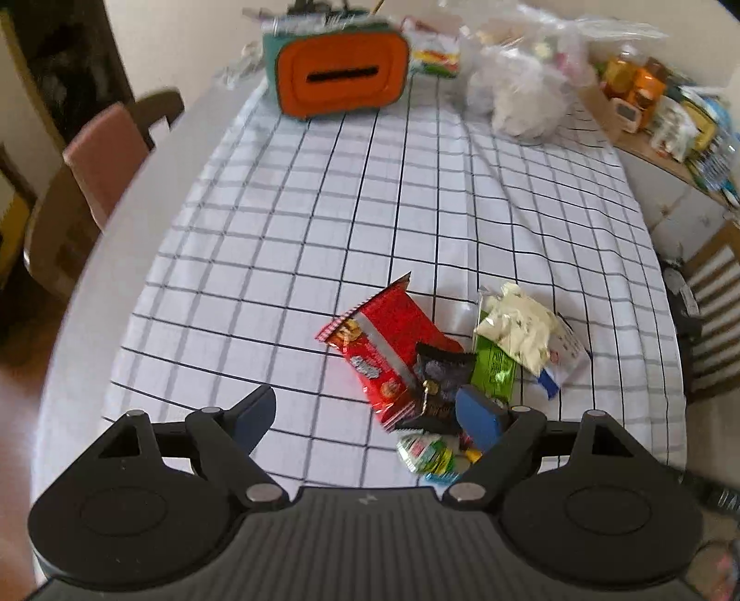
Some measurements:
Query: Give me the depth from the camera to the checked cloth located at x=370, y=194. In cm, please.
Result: 40.0 cm.
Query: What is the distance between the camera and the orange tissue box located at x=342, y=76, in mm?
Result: 399 mm.
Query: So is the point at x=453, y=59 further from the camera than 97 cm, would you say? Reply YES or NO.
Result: NO.
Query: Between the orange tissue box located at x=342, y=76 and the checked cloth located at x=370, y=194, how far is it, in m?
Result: 0.184 m.
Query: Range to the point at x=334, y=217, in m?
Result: 0.381 m.
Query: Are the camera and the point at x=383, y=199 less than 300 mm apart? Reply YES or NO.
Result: NO.
